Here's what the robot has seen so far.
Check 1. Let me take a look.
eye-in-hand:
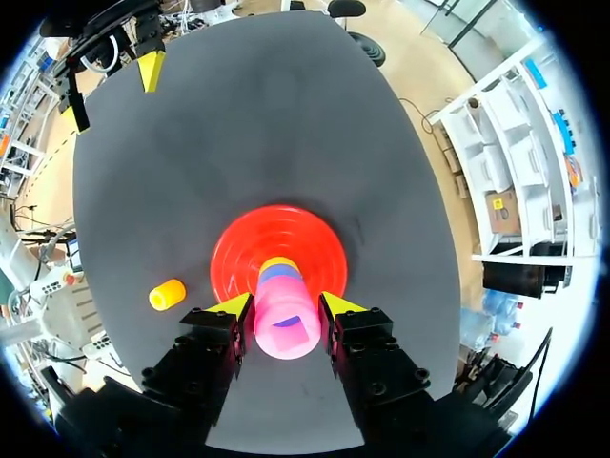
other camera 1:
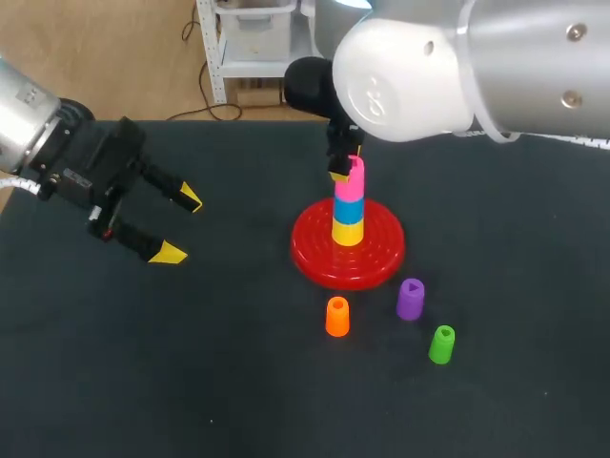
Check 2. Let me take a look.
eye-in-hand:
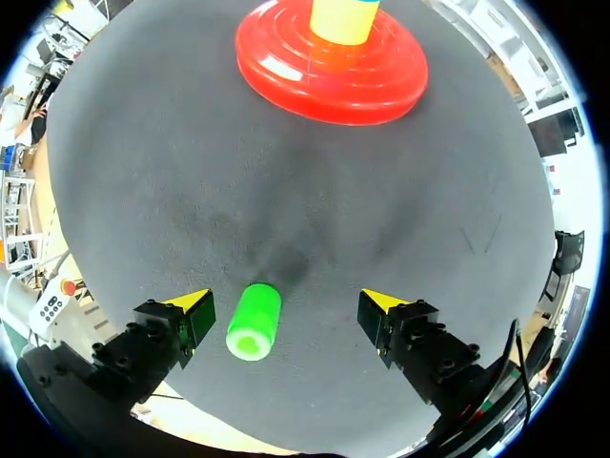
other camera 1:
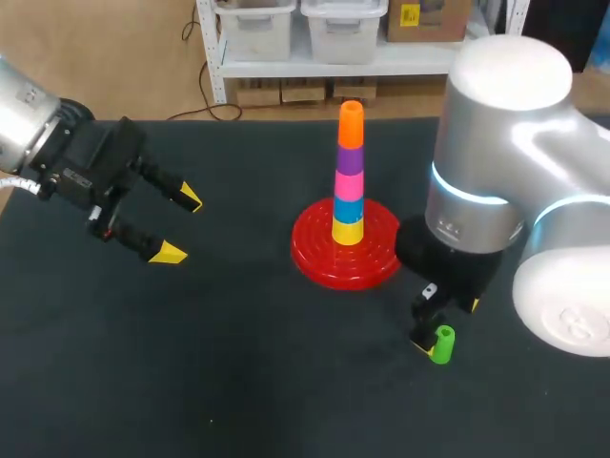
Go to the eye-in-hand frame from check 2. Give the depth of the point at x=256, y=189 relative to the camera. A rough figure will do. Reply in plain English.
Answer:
The distance between the lens and the point at x=256, y=189 is 0.13 m.
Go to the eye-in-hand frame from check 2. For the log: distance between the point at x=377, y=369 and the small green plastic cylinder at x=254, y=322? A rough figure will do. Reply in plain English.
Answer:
Measured point to point, the point at x=377, y=369 and the small green plastic cylinder at x=254, y=322 are 0.13 m apart.
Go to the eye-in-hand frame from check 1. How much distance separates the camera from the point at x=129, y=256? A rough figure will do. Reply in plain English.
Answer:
Measured from the camera, the point at x=129, y=256 is 0.23 m away.
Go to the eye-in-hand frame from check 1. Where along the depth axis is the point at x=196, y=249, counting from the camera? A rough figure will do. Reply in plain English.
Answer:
The estimated depth of the point at x=196, y=249 from the camera is 0.24 m.
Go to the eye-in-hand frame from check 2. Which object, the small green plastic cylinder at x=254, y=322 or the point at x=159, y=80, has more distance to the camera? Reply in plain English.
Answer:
Comparing the point at x=159, y=80 and the small green plastic cylinder at x=254, y=322, the more distant object is the point at x=159, y=80.
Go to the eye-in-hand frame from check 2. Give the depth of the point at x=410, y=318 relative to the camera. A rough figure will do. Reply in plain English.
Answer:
The depth of the point at x=410, y=318 is 0.06 m.
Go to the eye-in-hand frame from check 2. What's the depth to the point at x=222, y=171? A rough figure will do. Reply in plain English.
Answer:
The depth of the point at x=222, y=171 is 0.13 m.
